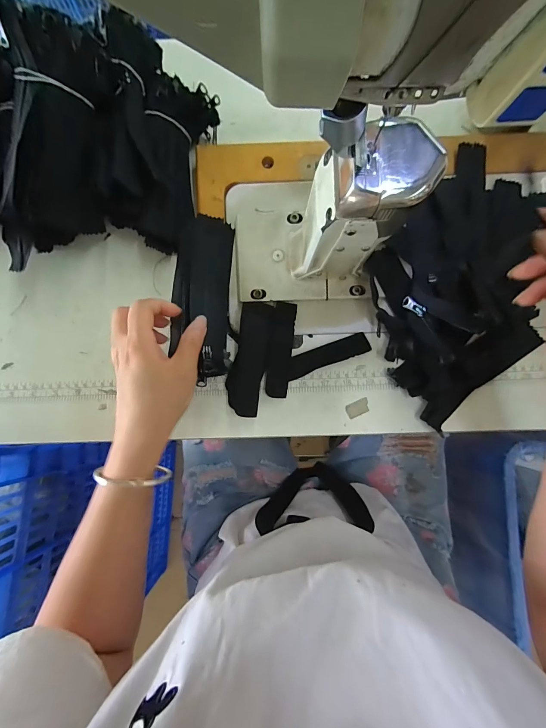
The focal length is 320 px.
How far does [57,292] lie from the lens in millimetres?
392

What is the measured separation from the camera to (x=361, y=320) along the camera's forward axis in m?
0.372

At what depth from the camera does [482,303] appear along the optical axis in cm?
32.9

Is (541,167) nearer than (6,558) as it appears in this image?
Yes

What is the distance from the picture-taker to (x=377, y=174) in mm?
192

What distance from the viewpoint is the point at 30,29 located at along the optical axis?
274 millimetres

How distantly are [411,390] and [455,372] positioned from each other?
0.168ft

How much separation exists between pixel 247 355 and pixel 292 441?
845 millimetres

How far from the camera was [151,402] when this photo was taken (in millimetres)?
269

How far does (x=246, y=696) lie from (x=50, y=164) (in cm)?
45.8

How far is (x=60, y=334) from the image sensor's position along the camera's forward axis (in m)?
0.382

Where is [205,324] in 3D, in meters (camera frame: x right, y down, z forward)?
(-0.067, -0.039, 0.315)

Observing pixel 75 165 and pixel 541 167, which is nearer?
pixel 75 165

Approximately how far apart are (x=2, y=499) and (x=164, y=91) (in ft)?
1.843

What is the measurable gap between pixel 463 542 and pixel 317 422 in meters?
0.522

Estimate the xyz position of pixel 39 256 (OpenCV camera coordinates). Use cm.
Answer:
(-28.8, -13.2, 39.3)

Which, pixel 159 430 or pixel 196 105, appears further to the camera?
pixel 196 105

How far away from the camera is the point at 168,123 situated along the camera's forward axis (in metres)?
0.370

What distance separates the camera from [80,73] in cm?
29.9

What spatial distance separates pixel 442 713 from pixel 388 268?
1.154ft

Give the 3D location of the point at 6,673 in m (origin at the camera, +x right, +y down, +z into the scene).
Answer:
(-0.174, 0.202, 0.208)

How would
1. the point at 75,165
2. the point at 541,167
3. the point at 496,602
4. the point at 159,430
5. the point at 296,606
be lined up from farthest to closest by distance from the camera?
the point at 496,602
the point at 541,167
the point at 75,165
the point at 159,430
the point at 296,606

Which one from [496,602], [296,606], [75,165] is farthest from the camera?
[496,602]
